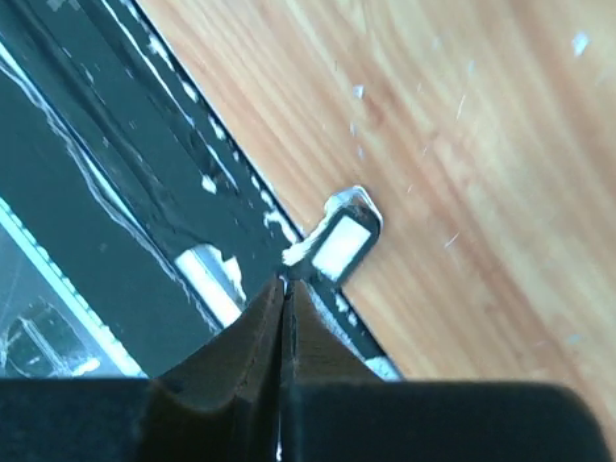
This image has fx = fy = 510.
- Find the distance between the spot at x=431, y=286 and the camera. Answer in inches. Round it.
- Approx. 9 inches
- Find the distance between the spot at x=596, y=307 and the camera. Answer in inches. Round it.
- Approx. 9 inches
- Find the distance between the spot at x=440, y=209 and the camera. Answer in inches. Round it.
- Approx. 9 inches
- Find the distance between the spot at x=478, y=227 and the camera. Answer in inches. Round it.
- Approx. 9 inches
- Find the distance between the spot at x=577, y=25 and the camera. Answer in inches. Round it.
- Approx. 8 inches
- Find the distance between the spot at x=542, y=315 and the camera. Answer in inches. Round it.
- Approx. 9 inches
